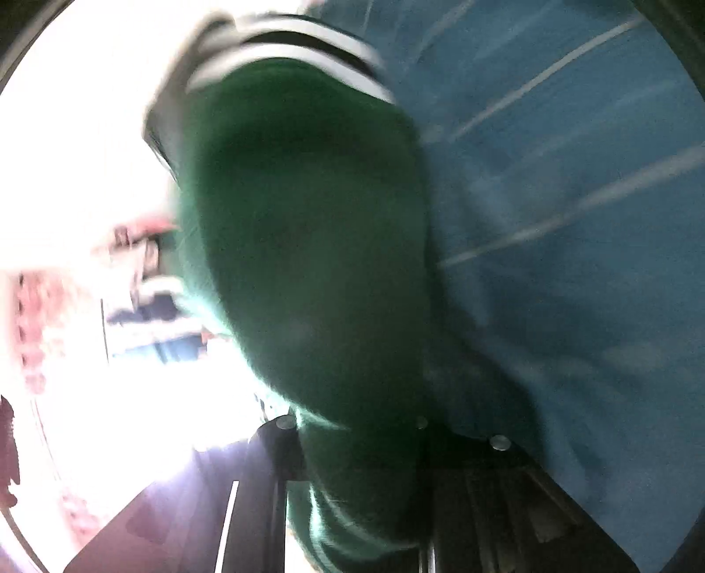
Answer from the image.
(1) Camera distance of the sweater at [309, 243] (inches)?
Solution: 3.5 inches.
(2) What's the range from the camera to the spot at [326, 243] (inches)?
Solution: 3.6 inches.
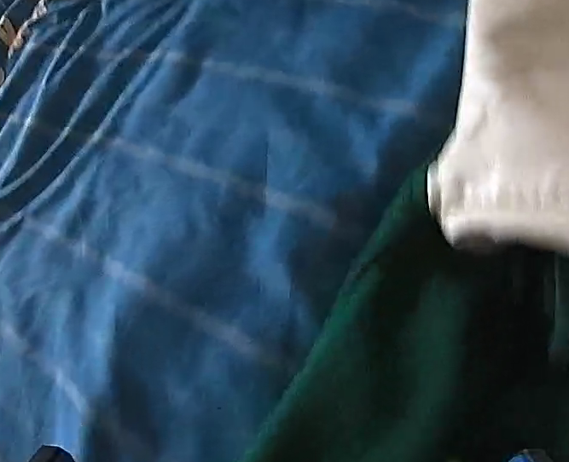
(3) Camera distance of the blue bedspread at [155, 102] (inches)?
Solution: 11.6 inches.
(4) What's the range from the camera to the spot at [343, 135] (inches)?
Solution: 9.5 inches.
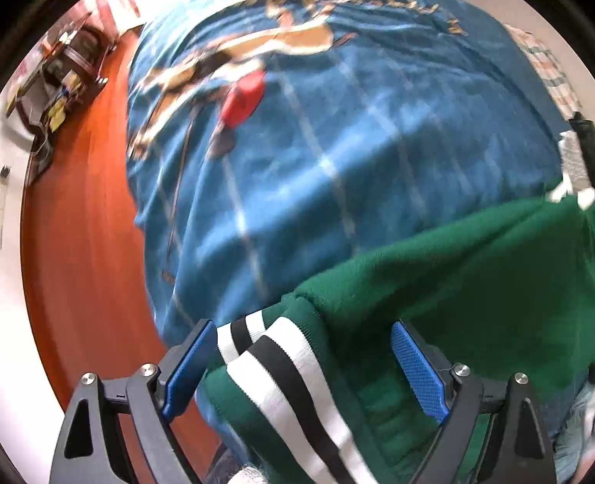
(5) Camera distance of the green sweater at [456, 292] (inches)?
Solution: 4.9 inches.
(6) What's the range from the camera to the blue striped bedspread at [340, 146] (inches)?
Solution: 6.5 inches.
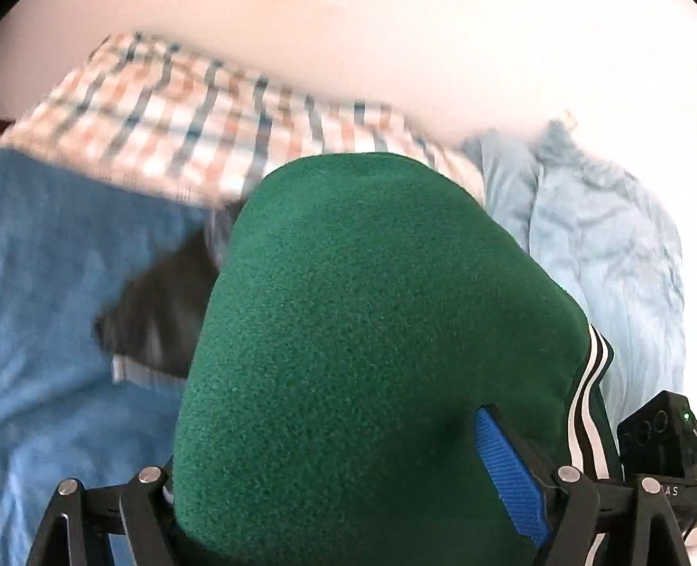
(7) Camera distance of the thick folded green fleece garment at [366, 327] (inches)?
Solution: 3.7 inches.
(8) What's the range from the camera to the light blue garment at [599, 243] (inches)?
Solution: 23.8 inches.
